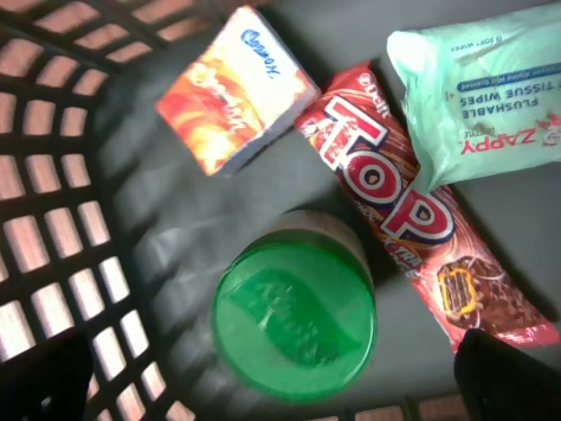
| the red packet located at (426, 233) depth along approach from fingertips | 10.1 centimeters |
| fingertips to the pale green plastic packet located at (523, 81) | 16.6 centimeters |
| the red packet located at (426, 233) sideways correction | 8.0 centimeters to the right |
